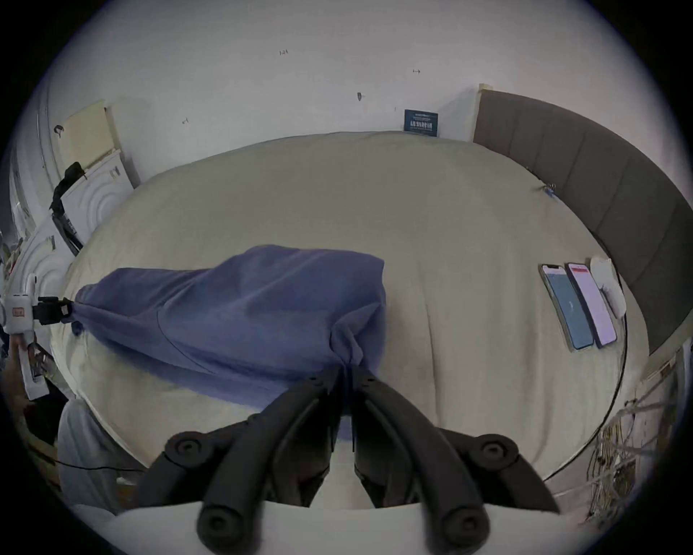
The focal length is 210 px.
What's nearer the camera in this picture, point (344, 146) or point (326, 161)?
point (326, 161)
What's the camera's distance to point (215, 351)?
around 0.153 metres
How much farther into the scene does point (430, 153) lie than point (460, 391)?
around 0.368 metres
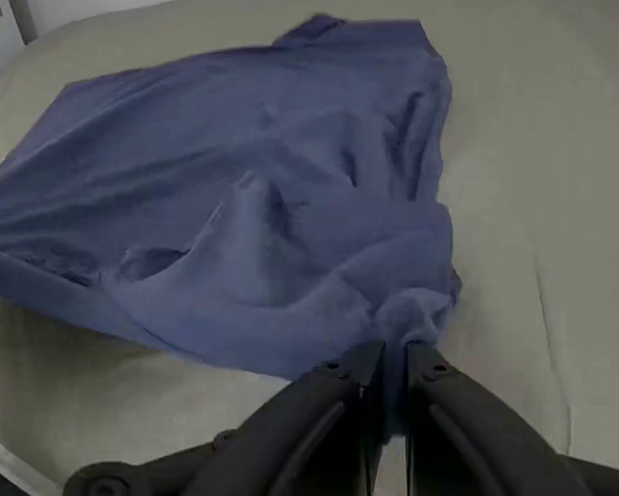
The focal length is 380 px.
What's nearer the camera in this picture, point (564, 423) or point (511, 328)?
point (564, 423)
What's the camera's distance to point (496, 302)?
around 0.219 metres
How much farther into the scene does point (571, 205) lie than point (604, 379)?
around 0.076 metres
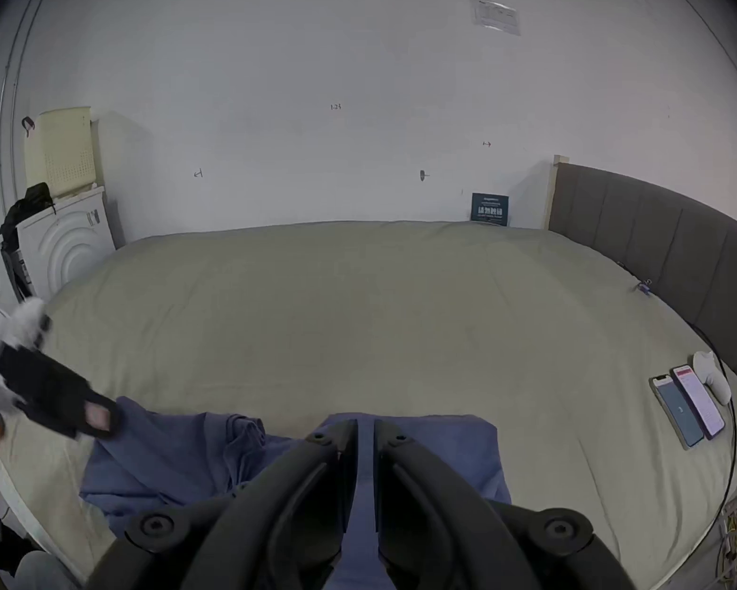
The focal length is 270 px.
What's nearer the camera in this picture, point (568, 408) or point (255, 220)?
point (568, 408)
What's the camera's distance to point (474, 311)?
around 0.436 metres
